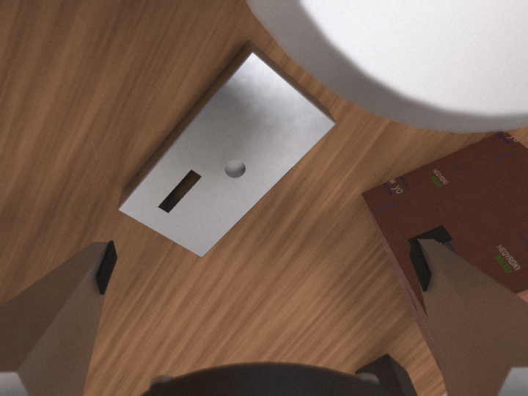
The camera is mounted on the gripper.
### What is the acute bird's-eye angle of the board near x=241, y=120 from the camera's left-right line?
48 deg

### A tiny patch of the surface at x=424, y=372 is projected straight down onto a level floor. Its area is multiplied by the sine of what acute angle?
90 deg

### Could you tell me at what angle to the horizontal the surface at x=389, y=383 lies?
90 deg

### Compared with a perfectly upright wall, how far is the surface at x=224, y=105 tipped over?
90 deg

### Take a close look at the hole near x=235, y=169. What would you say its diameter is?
0.8 cm

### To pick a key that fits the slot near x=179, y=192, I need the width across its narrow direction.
0.5 cm

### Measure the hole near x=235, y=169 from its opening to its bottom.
0.3 cm

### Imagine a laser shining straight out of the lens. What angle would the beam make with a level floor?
56 deg

